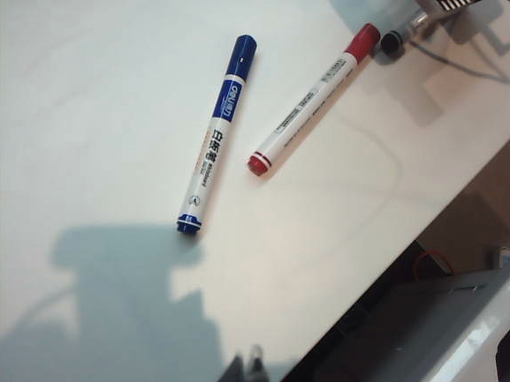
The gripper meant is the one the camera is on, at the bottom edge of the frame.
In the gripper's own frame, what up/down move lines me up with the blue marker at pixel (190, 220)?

4.9cm down.

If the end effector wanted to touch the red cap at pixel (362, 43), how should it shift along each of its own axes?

6.4cm right; 4.5cm up; 25.9cm forward.

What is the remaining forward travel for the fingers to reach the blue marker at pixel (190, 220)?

15.5cm.

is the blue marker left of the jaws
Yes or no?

Yes.

